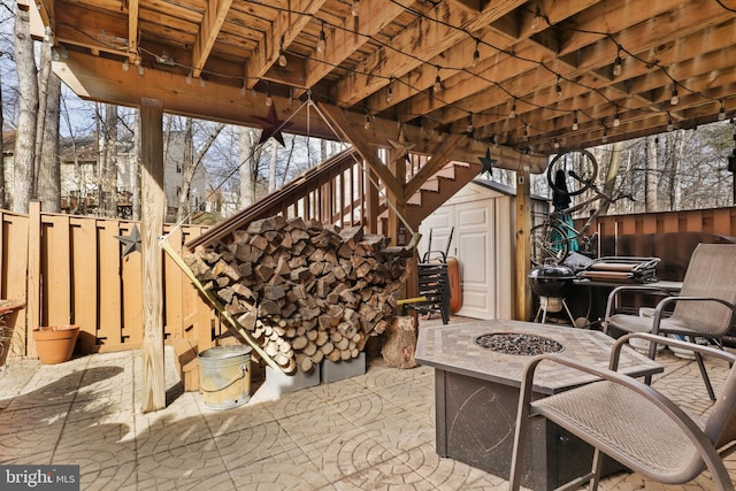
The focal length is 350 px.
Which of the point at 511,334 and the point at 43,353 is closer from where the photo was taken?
the point at 511,334

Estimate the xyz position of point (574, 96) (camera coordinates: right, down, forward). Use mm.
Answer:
(1873, -1356, 3221)

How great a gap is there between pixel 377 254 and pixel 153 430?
6.88 ft

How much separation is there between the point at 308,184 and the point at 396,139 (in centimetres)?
102

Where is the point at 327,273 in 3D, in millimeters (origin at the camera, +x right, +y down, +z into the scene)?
(-355, 240, 3090)

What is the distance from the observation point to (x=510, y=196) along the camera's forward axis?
17.0ft

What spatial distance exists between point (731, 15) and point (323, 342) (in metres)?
3.37

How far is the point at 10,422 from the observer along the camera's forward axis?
2367 mm

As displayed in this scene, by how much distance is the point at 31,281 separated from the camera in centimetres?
353

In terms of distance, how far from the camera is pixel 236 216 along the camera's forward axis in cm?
306

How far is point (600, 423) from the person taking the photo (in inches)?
43.3

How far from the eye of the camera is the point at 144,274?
2.54 m

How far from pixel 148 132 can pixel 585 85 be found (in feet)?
11.3

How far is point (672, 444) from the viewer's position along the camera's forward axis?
0.98 metres

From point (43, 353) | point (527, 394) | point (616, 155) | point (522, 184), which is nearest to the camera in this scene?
point (527, 394)

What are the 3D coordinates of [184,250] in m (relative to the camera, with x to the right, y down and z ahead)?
(-1.51, 0.04, 2.92)

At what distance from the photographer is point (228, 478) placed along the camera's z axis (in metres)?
1.76

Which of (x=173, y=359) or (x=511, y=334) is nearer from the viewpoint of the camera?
(x=511, y=334)

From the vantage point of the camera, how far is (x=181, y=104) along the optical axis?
2.68m

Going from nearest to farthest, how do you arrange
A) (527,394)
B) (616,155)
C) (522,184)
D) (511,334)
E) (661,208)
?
(527,394) → (511,334) → (522,184) → (616,155) → (661,208)

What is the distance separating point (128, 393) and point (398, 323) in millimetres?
2308

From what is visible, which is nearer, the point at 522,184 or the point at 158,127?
the point at 158,127

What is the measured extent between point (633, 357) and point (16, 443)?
3468mm
